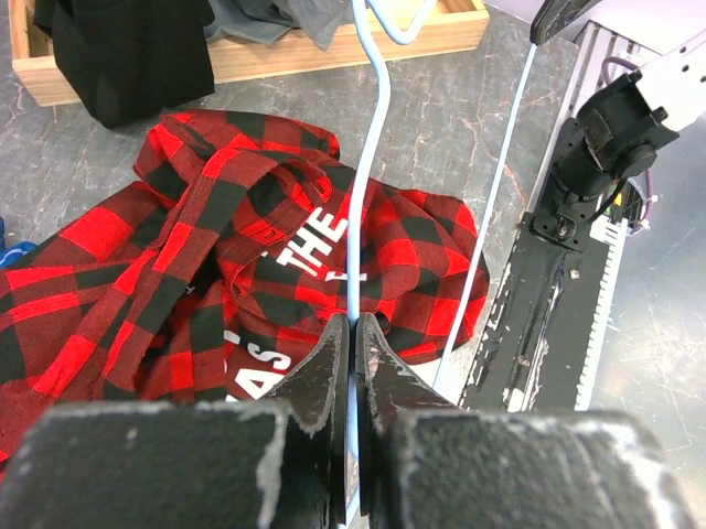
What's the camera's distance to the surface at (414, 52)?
approximately 59.2 centimeters
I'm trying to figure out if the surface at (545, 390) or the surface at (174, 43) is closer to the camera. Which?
the surface at (174, 43)
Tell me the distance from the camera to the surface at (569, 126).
approximately 57.8 centimeters
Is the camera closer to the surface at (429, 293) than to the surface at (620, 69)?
yep
